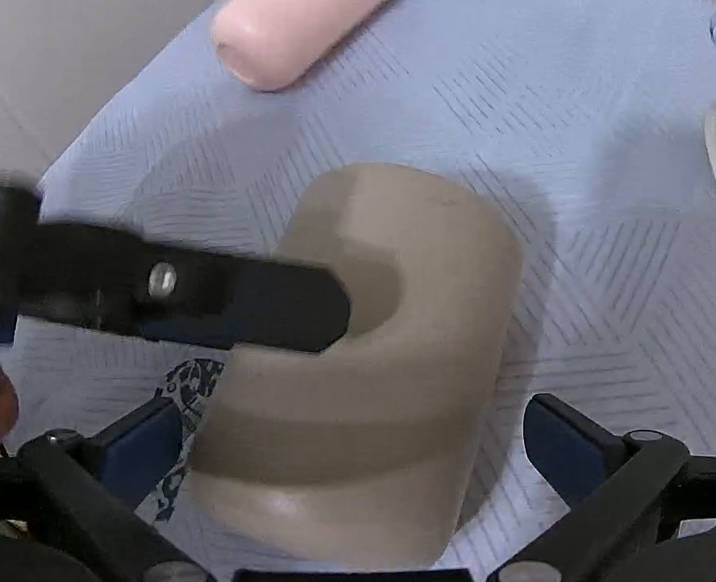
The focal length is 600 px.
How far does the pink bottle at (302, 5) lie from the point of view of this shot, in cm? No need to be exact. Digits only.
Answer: 29
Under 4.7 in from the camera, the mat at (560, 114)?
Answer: No
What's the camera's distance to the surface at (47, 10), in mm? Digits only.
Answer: 1049
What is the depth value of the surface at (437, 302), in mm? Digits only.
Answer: 144
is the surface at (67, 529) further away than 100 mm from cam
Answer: No
